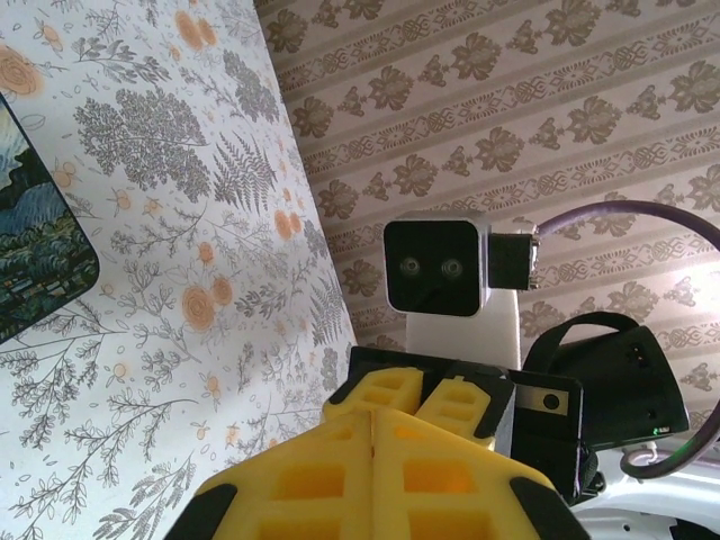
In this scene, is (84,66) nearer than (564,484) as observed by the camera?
No

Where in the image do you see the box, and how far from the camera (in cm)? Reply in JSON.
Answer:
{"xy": [28, 270], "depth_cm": 17.2}

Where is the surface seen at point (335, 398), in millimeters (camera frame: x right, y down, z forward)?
(-10, 44, 150)

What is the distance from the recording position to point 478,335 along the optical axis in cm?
19.1

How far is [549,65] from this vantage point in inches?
24.76

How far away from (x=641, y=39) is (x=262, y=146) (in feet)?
1.766

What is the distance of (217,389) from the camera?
37.3 centimetres

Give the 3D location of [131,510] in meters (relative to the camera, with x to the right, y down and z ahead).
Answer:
(-0.145, 0.149, 0.269)

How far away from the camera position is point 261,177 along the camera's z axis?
21.37 inches

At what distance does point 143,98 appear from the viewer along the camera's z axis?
37.2cm

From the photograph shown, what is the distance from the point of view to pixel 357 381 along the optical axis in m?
0.161

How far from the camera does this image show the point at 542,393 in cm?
17.3

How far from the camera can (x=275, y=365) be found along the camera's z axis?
0.469 m

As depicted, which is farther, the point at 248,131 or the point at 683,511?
the point at 248,131

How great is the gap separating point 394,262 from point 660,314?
2.157 feet

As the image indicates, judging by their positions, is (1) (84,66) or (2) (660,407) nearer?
(2) (660,407)

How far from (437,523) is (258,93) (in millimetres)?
621

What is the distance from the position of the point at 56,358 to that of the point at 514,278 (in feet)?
0.829
